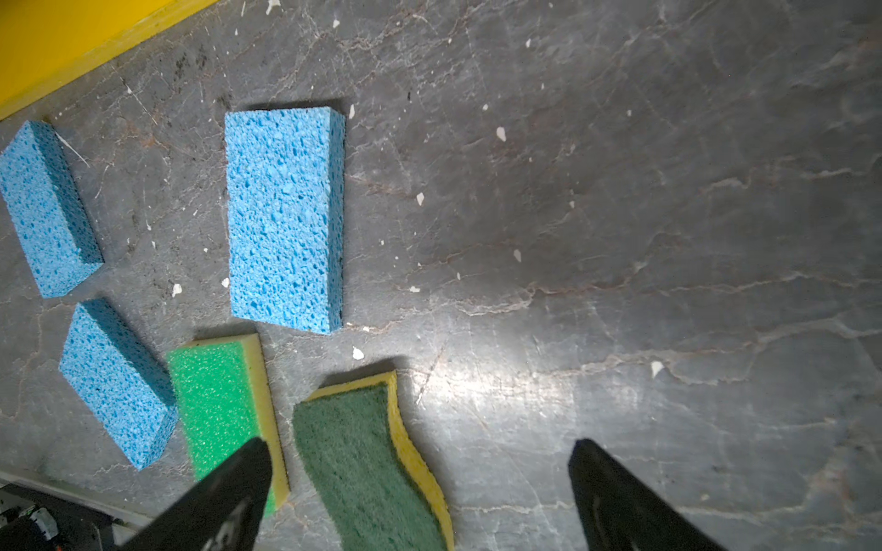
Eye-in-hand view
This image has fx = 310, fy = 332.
(1) From the camera's view, which side of the scourer at pixel (375, 483) should you push, right or left, to slide it away from the green sponge at pixel (216, 368)?
Options: right | left
Solution: left
(2) If you walked around to the far side and faced the camera, would the scourer at pixel (375, 483) be on your left or right relative to the green sponge at pixel (216, 368)?
Options: left | right
Solution: left
(3) If this image were a map with north pointing down, which of the light blue sponge at pixel (286, 144) or the scourer at pixel (375, 483) would lie further north?
Options: the scourer | the light blue sponge
Solution: the scourer
(4) Would a line sliding down from the top of the photo reach the scourer at pixel (375, 483) before the green sponge at pixel (216, 368)?
Options: no | yes
Solution: no
